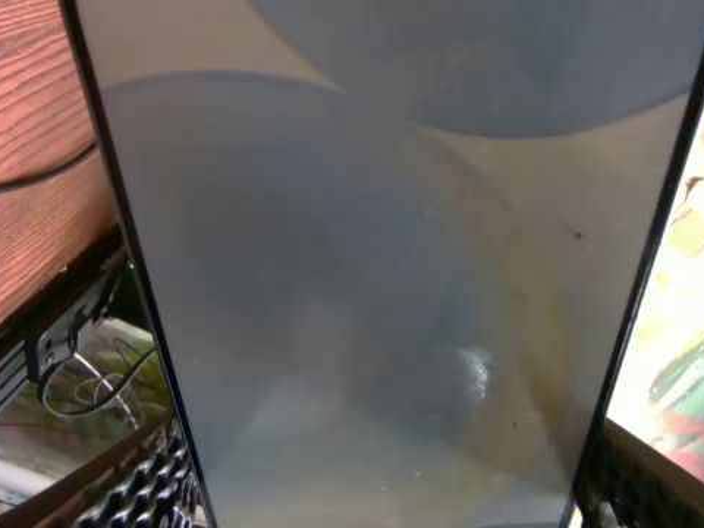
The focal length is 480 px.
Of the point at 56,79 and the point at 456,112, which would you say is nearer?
the point at 456,112

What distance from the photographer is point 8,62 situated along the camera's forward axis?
0.253 m

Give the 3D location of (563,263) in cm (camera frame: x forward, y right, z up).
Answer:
(7.0, 3.2, 0.0)

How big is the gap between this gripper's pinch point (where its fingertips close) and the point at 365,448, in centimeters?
0.6

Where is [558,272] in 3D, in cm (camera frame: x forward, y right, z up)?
(7.1, 3.2, -0.1)

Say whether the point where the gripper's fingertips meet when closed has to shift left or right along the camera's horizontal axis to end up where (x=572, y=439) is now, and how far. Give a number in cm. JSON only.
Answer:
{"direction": "right", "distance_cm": 3.2}

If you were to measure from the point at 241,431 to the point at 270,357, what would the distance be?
0.063ft

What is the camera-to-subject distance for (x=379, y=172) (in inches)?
2.68

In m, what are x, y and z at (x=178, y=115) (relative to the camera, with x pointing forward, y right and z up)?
(0.067, -0.024, 0.020)

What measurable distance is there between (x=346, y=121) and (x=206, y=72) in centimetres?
1.9

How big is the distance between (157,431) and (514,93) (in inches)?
2.98

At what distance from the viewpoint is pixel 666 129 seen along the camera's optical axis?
0.060 metres

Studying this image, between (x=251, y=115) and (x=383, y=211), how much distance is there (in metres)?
0.023

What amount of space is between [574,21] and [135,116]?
0.193ft

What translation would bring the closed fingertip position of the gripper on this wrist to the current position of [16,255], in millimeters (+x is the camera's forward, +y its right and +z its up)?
(241, -230, 39)

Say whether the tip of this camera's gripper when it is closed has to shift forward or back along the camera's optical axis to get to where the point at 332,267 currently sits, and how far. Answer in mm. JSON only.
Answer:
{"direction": "back", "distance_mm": 19}

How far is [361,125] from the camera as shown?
0.065 metres

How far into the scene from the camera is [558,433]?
0.273 feet

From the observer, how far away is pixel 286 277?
7.7 cm

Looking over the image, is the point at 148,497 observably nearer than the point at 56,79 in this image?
Yes

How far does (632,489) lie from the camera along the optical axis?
6.8 cm

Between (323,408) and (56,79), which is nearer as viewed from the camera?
(323,408)

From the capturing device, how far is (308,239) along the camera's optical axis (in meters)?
0.074

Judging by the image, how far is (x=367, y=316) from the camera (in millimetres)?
79

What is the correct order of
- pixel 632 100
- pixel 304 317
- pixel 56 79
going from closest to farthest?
1. pixel 632 100
2. pixel 304 317
3. pixel 56 79

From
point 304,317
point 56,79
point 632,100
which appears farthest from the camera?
point 56,79
